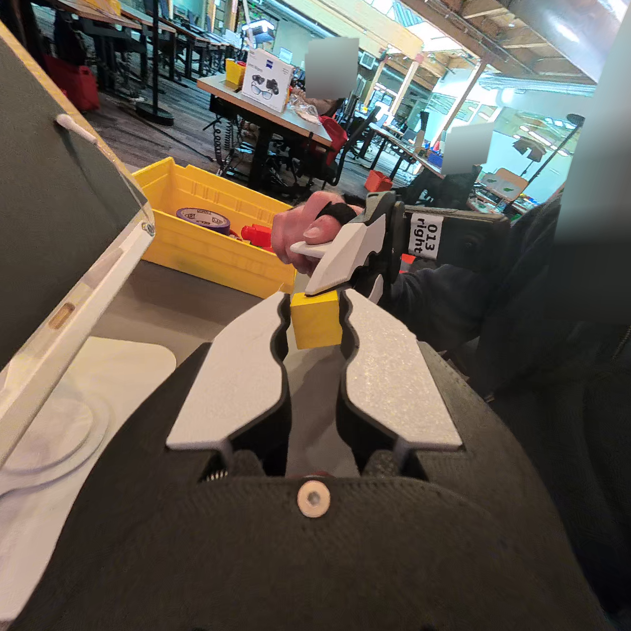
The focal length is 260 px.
The Euclidean distance from point x=529, y=22 to the yellow block at x=315, y=322 measures 529.4 centimetres.
The Euclidean distance from point x=536, y=110 to the yellow bin at x=211, y=245 measures 701.5 centimetres.
The Euclidean distance from point x=510, y=35 to point x=333, y=450 measures 768.0 centimetres.
